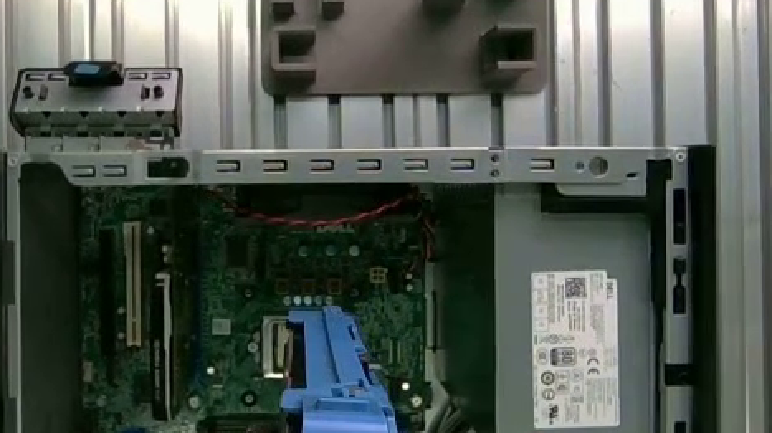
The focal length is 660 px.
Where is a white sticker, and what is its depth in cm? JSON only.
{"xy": [572, 303], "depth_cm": 32.1}
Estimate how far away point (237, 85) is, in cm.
48.0
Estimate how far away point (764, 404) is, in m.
0.481
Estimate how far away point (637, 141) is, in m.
0.481
